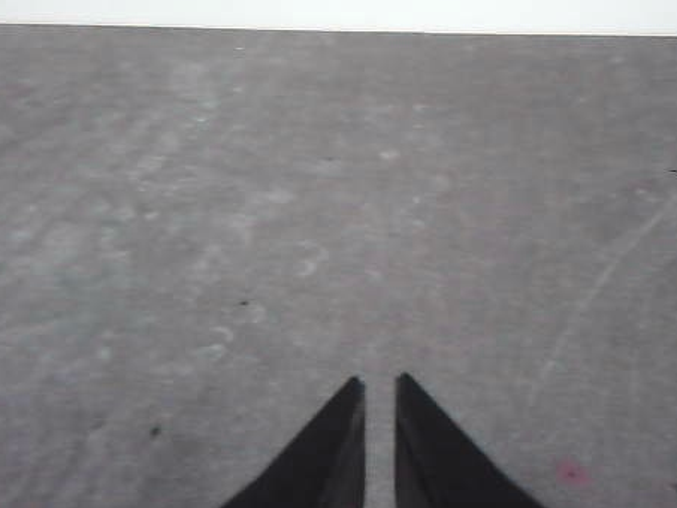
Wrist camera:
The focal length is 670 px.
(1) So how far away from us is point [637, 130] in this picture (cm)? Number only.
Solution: 48.2
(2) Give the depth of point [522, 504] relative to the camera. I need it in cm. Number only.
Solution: 7.9
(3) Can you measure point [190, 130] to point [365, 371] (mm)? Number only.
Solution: 284
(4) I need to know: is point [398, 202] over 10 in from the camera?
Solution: Yes
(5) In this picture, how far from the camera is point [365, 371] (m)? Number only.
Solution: 0.293
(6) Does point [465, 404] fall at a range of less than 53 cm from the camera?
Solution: Yes
